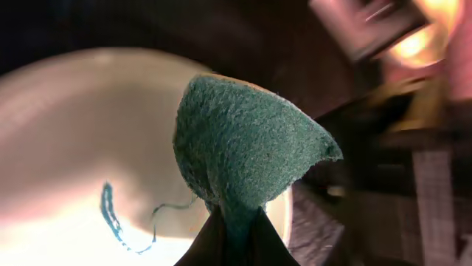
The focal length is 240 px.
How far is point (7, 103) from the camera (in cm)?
11.6
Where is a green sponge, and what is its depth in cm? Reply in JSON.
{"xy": [249, 143], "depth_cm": 9.2}
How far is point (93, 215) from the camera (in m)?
0.131
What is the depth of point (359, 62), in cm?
23.8
